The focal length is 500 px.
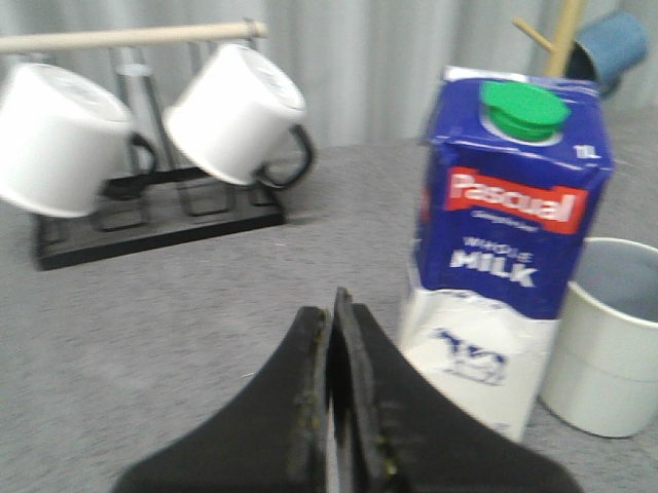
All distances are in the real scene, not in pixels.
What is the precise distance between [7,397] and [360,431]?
13.52 inches

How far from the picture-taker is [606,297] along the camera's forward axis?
1.067ft

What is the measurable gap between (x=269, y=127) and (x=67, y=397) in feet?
0.803

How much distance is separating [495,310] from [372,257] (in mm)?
224

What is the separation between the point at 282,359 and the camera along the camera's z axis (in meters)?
0.090

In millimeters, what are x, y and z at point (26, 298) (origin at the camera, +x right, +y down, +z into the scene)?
(-245, 60, 409)

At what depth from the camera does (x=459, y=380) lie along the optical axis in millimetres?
275

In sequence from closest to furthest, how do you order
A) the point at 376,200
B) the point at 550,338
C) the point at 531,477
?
the point at 531,477, the point at 550,338, the point at 376,200

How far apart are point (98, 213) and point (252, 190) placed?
0.515 ft

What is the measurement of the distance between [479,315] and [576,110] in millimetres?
105

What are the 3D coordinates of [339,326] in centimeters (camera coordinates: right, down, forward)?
(0.2, 2.2, 11.0)

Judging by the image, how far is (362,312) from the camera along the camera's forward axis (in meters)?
0.114

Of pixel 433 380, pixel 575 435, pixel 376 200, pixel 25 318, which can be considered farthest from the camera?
pixel 376 200

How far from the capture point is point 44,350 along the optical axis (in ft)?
1.191

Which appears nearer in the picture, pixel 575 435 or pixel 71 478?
pixel 71 478

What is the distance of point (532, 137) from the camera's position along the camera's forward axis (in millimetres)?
208

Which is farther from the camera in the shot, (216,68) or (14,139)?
(216,68)

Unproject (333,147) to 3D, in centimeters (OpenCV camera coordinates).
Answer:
(0.5, -10.2, 67.0)

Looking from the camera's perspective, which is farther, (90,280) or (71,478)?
(90,280)

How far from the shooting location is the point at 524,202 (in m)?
0.215

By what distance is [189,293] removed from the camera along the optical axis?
1.373ft

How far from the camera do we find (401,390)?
0.258 ft

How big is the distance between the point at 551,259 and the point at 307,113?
19.80 inches
